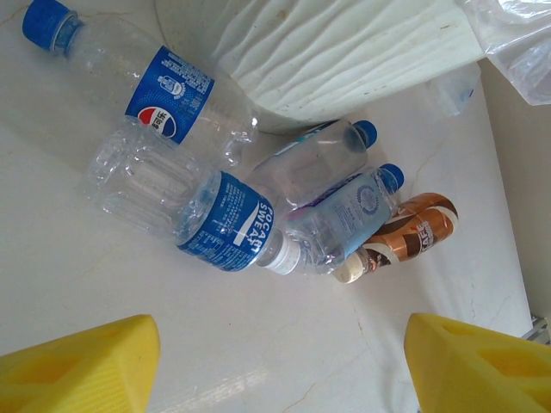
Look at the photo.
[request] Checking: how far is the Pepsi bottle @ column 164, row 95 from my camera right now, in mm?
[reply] 218mm
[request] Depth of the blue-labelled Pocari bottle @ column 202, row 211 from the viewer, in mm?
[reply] 215mm
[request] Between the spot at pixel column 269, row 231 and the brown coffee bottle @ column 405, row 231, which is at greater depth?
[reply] The brown coffee bottle @ column 405, row 231
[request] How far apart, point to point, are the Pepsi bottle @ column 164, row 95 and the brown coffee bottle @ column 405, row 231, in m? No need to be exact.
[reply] 0.26m
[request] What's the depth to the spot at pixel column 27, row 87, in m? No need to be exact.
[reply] 0.22m
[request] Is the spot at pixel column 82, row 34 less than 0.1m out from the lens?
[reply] No
